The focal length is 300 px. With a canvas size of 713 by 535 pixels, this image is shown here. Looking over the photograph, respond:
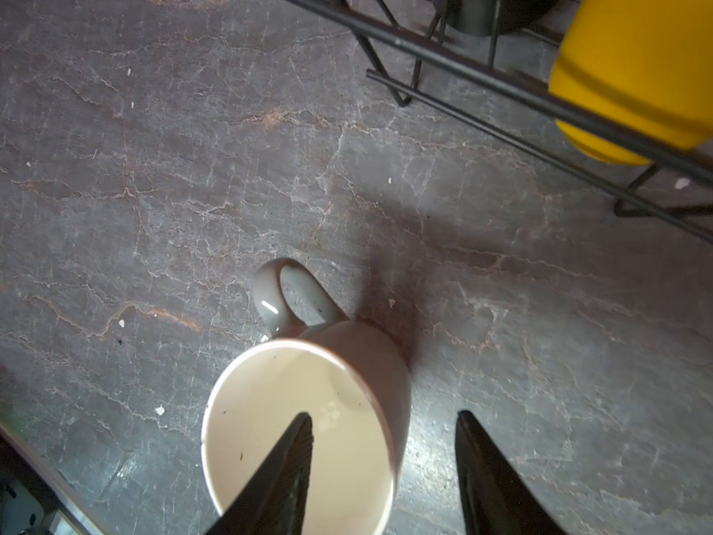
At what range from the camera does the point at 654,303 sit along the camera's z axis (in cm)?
16.0

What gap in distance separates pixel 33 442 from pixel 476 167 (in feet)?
1.514

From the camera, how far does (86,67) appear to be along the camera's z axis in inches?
11.87

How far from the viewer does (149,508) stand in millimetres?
272

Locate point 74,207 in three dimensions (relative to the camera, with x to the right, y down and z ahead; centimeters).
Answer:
(-26.4, -5.3, 30.4)

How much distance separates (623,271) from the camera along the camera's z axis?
16.5 centimetres

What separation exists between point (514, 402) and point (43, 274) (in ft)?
1.408

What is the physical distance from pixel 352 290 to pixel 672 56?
183mm

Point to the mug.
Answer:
(280, 393)

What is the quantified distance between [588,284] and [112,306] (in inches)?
14.85

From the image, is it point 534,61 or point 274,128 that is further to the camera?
point 274,128

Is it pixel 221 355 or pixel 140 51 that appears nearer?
pixel 221 355

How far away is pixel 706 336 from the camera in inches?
6.00

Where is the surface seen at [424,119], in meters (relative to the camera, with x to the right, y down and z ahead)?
(0.047, -0.095, 0.202)

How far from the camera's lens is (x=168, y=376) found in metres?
0.268

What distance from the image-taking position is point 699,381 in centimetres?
15.4

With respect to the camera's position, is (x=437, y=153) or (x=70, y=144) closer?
(x=437, y=153)

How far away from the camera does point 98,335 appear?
293 mm
